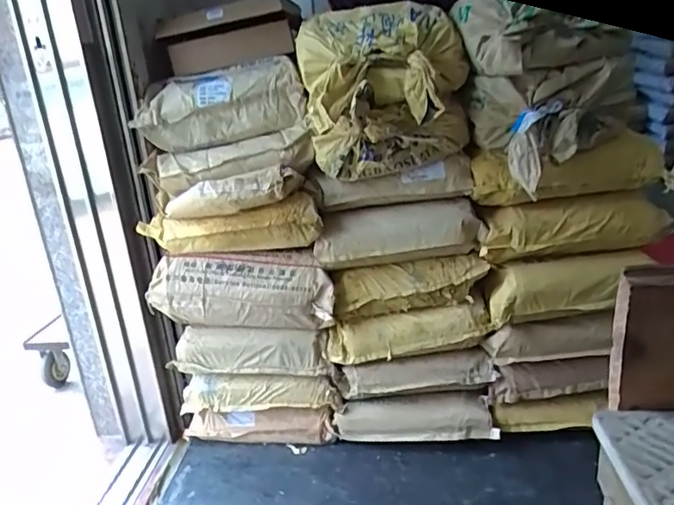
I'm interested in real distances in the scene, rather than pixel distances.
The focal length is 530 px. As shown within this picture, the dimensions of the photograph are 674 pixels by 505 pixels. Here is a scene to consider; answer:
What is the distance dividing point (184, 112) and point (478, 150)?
0.682 meters

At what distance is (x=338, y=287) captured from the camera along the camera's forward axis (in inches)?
51.95

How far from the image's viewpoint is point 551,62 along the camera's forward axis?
4.127 ft

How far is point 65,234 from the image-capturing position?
1.306 meters

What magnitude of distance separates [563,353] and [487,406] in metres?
0.232

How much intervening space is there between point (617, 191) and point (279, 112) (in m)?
0.803

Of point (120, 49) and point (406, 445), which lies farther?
point (406, 445)

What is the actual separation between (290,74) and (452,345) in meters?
0.754

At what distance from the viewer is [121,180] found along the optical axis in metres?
1.263

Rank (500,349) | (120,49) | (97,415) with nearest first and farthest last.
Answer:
(120,49)
(500,349)
(97,415)

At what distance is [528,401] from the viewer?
1.358m

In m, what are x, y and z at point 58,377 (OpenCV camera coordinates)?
(-0.976, 0.436, 1.863)

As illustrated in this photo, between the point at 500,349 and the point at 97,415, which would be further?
the point at 97,415

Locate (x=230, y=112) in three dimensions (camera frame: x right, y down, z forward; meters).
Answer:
(-0.243, -0.320, 1.215)

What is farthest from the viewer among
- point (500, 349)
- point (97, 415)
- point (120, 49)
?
point (97, 415)

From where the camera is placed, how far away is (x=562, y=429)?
53.04 inches

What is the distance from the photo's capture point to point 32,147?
4.031 feet

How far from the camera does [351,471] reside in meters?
1.327

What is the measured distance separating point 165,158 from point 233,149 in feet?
0.514

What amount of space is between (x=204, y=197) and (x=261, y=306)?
29.9cm

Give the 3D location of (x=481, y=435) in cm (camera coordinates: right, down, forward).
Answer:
(36.3, 46.0, 133.6)

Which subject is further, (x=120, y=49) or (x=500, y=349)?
(x=500, y=349)

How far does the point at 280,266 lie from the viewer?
1.303m
